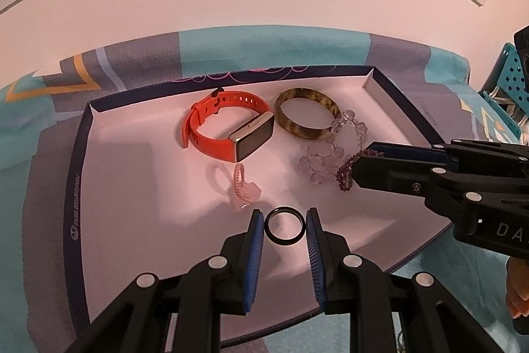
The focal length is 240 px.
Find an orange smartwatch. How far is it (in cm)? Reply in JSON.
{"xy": [245, 140], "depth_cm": 16.2}
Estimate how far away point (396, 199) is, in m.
0.178
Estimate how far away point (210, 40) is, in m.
0.225
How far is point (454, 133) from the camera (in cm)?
26.1
